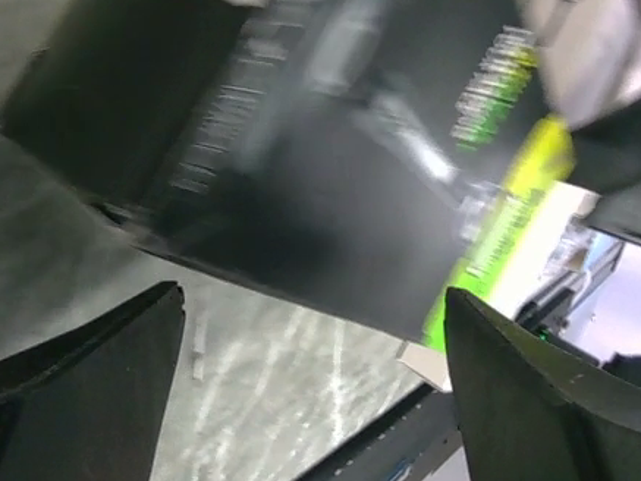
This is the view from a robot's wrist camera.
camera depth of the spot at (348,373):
30 centimetres
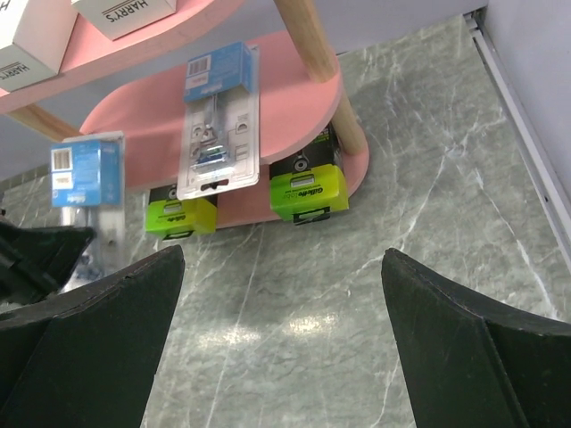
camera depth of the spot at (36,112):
43 centimetres
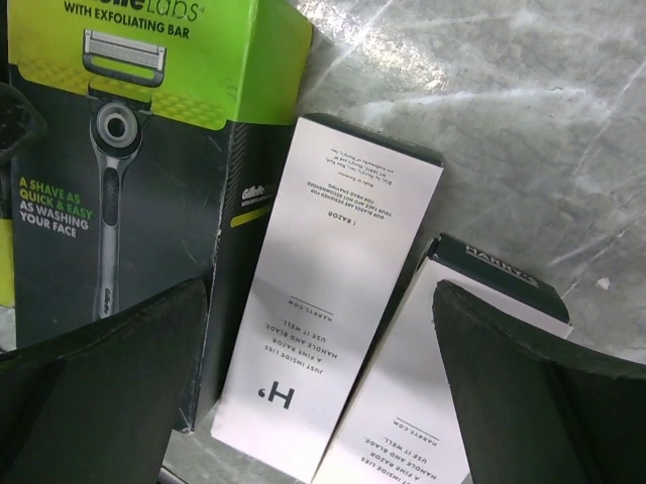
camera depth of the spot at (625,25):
14 centimetres
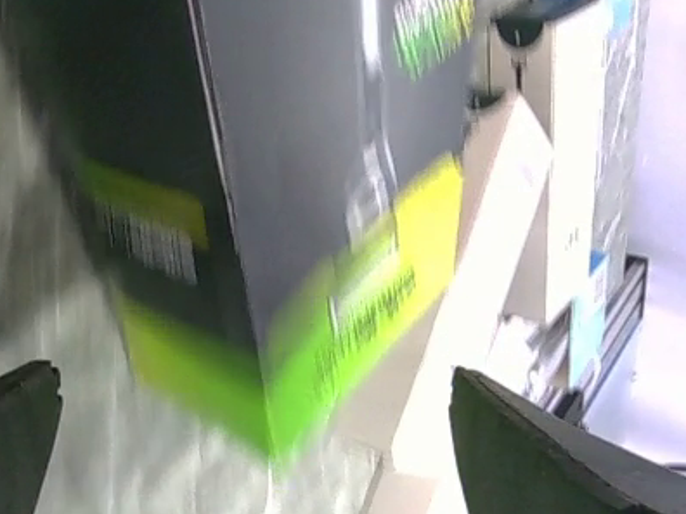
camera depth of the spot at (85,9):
12 centimetres
